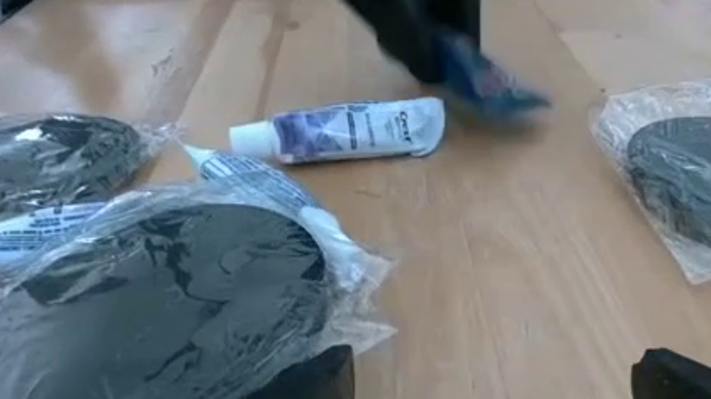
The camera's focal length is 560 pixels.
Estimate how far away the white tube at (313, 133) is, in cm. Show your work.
Actual span: about 9.7 cm
Endpoints: (231, 139), (442, 125)
Apparent span = sqrt((442 - 231)^2 + (139 - 125)^2) = 211 px
Depth = focal length * actual span / apparent span = 560 * 9.7 / 211 = 25.7 cm
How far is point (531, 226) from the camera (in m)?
0.219
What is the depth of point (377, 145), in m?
0.255
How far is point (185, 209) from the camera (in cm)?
18.3
